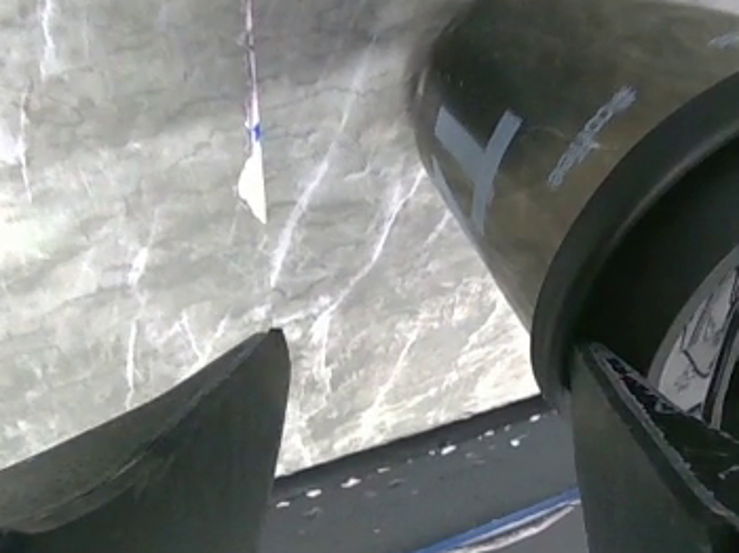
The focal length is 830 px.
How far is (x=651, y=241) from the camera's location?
13.1cm

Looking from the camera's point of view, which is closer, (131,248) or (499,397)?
(131,248)

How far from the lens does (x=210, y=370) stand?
12.6 cm

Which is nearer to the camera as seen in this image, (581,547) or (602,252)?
(602,252)

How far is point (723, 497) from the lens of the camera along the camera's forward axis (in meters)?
0.08

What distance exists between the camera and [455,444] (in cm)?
31.2

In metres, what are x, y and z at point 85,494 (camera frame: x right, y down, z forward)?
(-0.026, 0.020, 0.080)

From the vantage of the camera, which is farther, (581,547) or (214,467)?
(581,547)

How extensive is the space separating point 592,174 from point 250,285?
4.73 inches

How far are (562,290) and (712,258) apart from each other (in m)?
0.03

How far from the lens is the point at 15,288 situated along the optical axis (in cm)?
20.6

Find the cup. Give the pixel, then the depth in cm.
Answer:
(569, 146), 14.5 cm

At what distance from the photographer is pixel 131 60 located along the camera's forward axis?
18.4 centimetres

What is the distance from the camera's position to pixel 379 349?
267mm

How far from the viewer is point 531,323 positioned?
0.14m

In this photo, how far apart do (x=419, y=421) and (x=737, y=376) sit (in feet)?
0.51

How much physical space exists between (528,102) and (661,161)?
0.04m

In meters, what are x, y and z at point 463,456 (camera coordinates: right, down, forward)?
(0.037, 0.069, 0.317)
